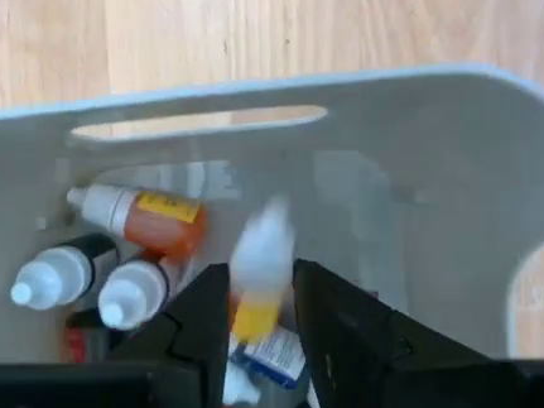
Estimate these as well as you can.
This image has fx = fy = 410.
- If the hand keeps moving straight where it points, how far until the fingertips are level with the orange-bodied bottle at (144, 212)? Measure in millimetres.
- The orange-bodied bottle at (144, 212): 25 mm.
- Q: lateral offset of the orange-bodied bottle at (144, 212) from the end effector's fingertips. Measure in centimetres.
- Just about 3.4 cm to the left.
